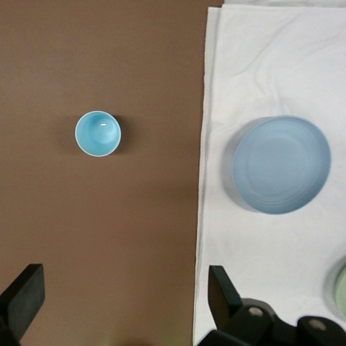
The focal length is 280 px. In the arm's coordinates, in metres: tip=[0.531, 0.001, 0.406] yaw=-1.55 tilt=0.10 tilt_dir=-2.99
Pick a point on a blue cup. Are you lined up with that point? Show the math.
Blue cup: at (98, 133)
Going straight down, the gripper lands at: (135, 168)
Gap right in the picture ≈ -0.070 m
Gap up in the picture ≈ 0.072 m
Picture right, in the arm's axes = (cos(yaw), sin(yaw)) = (cos(-1.55), sin(-1.55)) = (0.021, -1.000)
Picture up, in the arm's axes = (-sin(yaw), cos(yaw)) = (1.000, 0.021)
Move = gap right × picture right + gap up × picture up = -0.070 × (0.021, -1.000) + 0.072 × (1.000, 0.021) = (0.071, 0.072) m
Goal = tip + move = (0.531, 0.001) + (0.071, 0.072) = (0.602, 0.073) m
Length of the move = √(0.071² + 0.072²) = 0.101 m
Lined up (within 0.02 m)? 0.101 ≥ 0.02, so no
